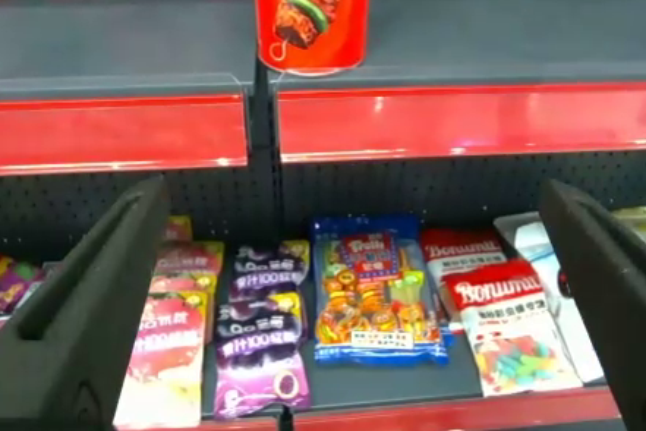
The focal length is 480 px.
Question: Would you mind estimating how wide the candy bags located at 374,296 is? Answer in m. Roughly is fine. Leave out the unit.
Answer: 0.15

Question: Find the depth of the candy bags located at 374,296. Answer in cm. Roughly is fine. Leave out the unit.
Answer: 62

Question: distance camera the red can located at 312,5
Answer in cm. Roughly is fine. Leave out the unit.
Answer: 25

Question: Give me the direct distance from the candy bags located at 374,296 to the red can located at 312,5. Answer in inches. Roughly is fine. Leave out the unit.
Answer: 17

